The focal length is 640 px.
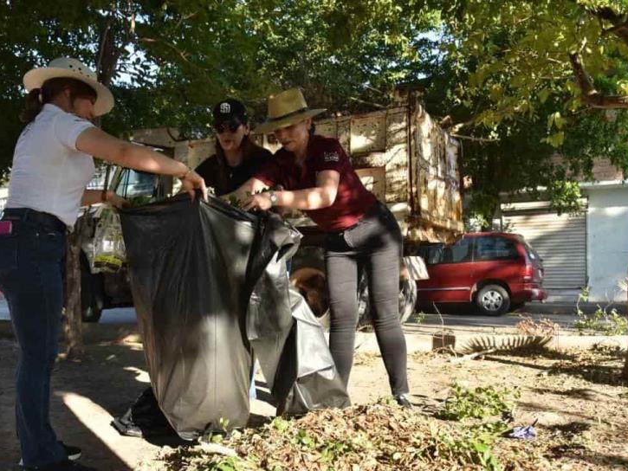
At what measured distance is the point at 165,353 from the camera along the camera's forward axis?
9.27 ft

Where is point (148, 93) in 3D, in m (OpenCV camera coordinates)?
(-2.18, -1.88, 8.38)

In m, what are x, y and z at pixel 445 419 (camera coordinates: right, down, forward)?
(0.73, 1.02, 3.57)

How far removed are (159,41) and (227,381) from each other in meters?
4.79

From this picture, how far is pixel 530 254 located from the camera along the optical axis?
42.0 feet

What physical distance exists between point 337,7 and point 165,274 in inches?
176

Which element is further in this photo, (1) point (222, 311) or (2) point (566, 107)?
(2) point (566, 107)

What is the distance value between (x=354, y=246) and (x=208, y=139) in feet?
14.8

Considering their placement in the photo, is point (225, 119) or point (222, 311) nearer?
point (222, 311)

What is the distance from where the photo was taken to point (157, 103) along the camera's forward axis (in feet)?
28.2

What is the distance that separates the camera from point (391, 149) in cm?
698

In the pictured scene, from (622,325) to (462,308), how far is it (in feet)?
23.6

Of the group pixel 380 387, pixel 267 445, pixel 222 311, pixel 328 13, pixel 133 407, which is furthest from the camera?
pixel 328 13

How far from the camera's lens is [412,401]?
4.16m

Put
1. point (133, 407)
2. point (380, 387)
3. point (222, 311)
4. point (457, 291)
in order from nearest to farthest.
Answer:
point (222, 311) < point (133, 407) < point (380, 387) < point (457, 291)

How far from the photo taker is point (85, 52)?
779 centimetres

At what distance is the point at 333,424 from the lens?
2623 mm

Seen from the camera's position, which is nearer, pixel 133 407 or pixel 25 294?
pixel 25 294

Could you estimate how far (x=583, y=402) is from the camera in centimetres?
401

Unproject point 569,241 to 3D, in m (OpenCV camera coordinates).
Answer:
(7.74, 0.17, 19.73)

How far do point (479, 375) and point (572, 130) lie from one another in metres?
10.9

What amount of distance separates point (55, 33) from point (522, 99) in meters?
5.34

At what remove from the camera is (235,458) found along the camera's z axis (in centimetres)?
224
